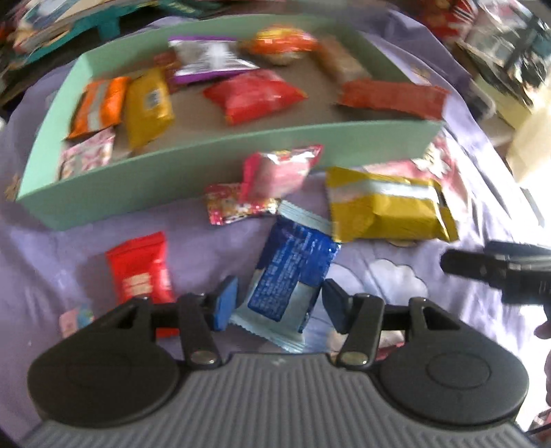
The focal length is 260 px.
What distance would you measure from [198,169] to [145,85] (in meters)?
0.159

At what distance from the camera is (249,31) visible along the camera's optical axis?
27.6 cm

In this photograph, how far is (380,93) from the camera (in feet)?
0.737

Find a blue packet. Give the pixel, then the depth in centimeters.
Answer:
(292,268), 15.3 centimeters

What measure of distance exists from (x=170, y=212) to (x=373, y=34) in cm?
52.4

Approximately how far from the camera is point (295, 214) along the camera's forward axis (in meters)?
0.180

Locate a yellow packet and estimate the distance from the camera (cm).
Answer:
(386,206), 18.0 cm

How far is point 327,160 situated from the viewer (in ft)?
0.663

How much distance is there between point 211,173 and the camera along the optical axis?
0.175 m

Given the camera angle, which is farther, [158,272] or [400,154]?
[400,154]

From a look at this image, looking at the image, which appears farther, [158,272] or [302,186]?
[302,186]

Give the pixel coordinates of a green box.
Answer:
(219, 161)

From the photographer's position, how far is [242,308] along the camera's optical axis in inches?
5.65

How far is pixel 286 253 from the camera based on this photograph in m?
0.156

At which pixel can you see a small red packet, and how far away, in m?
(139,268), 0.150 m

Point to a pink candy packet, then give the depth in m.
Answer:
[275, 171], 0.171 m

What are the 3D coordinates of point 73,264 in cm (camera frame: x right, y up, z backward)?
(-16.3, -3.4, -15.6)

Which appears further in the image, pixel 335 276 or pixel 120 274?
pixel 335 276

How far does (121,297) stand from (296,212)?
0.440ft

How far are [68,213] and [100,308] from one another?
7.8cm

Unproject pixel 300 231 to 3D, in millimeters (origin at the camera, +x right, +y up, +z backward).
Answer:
(15, -5, -162)

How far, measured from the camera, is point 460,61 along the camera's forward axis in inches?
16.60
